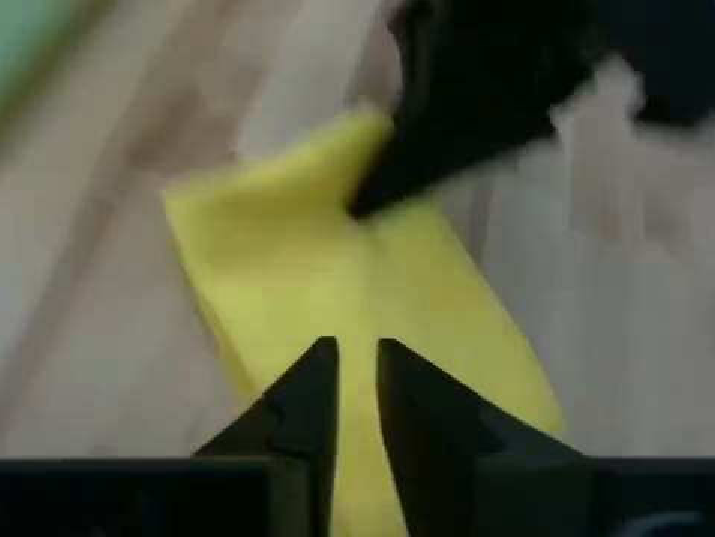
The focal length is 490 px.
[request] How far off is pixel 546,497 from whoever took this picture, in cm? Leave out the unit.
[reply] 4.4
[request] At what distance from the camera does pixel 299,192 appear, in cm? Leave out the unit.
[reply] 19.3
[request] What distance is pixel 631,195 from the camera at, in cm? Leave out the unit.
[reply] 27.9
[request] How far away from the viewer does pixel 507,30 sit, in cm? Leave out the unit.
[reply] 15.6
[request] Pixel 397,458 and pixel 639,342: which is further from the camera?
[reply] pixel 639,342
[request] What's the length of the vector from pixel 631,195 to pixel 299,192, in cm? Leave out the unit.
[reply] 19.4
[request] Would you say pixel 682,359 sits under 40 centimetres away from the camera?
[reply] Yes
